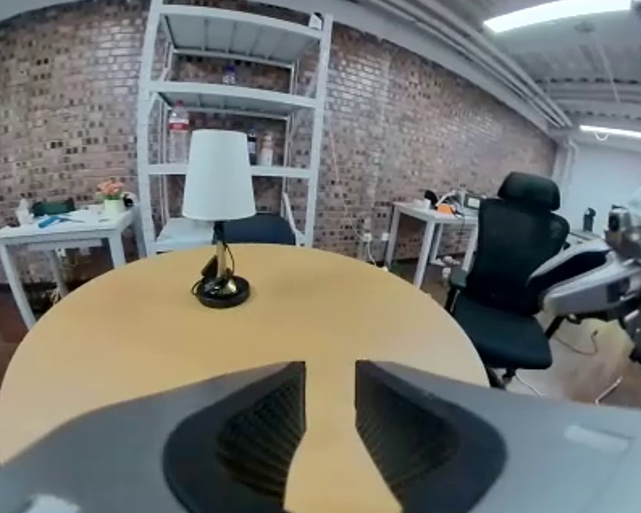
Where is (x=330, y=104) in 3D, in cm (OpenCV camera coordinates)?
(7.5, -131.2, 187.6)

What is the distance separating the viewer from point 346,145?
207.2cm

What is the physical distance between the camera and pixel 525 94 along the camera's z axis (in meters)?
2.492

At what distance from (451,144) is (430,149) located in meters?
0.388

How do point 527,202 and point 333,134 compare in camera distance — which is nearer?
point 527,202

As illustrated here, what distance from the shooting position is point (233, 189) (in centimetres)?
46.7

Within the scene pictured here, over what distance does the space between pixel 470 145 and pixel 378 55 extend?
1716 millimetres

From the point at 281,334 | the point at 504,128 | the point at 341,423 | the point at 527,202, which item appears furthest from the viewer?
the point at 504,128

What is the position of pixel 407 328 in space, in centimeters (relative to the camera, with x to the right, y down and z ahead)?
(19.7, 16.5, 52.4)

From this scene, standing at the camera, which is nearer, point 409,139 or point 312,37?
point 312,37

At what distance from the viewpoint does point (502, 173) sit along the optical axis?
10.339 ft

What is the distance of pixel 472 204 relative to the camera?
7.074 ft

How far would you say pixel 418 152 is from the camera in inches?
94.87

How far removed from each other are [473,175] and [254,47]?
9.900 feet

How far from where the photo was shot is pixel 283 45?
1.281 metres

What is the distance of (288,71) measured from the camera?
5.401 feet

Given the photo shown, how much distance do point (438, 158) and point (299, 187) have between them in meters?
1.727

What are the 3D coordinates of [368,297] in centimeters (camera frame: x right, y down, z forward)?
(13.0, 11.2, 64.3)

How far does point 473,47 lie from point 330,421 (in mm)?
3258

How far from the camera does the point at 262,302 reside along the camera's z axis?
22.91 inches

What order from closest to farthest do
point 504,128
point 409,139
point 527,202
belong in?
point 527,202 < point 409,139 < point 504,128

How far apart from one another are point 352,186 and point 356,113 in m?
0.676
